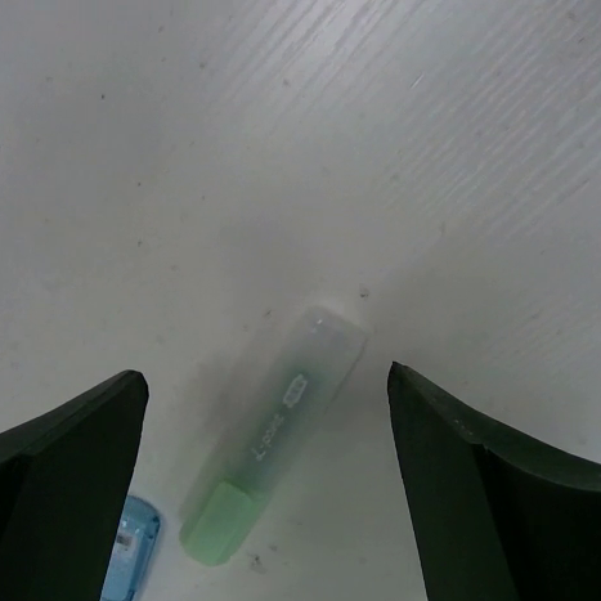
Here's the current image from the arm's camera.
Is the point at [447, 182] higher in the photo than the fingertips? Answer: yep
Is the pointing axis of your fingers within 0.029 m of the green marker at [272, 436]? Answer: nope
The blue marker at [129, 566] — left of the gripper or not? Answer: yep
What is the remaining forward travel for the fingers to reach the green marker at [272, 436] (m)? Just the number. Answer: 0.007
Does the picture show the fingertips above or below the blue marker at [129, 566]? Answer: above
